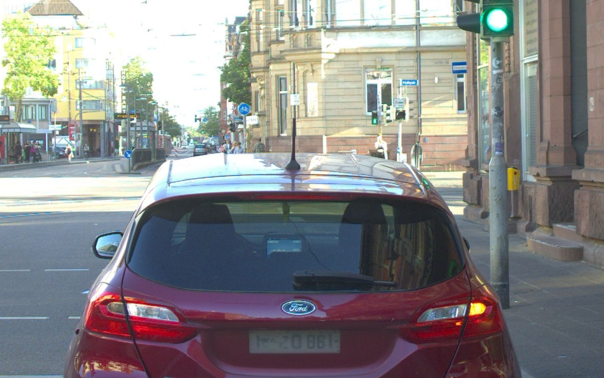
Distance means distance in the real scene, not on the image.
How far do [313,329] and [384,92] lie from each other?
5837 centimetres

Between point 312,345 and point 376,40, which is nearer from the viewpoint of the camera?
point 312,345

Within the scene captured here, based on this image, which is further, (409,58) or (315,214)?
(409,58)

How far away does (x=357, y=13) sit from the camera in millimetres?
62420

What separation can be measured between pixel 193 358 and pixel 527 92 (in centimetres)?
1548

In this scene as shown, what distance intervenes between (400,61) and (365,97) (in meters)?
2.19

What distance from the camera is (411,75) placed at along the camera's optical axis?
62347 mm

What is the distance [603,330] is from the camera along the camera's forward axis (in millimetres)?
10811

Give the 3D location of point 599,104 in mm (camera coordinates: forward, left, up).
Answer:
(17174, -3625, 1018)

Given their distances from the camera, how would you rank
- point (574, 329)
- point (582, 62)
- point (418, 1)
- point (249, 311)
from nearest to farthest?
point (249, 311), point (574, 329), point (582, 62), point (418, 1)

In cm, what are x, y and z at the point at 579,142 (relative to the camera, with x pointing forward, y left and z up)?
(1709, -336, 56)

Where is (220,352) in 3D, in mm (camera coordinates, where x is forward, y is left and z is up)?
(4739, 273, -544)

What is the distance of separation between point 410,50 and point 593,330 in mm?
51877

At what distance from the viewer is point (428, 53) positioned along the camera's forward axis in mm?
62212

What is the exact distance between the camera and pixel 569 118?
1717 cm

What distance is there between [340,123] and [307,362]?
5814cm

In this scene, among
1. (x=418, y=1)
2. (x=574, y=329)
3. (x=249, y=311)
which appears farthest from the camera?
(x=418, y=1)

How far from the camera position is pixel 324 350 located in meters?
4.69

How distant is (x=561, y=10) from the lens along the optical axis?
17197mm

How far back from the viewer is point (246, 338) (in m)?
4.65

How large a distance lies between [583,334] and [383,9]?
53.2 m

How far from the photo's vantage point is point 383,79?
62.7 m
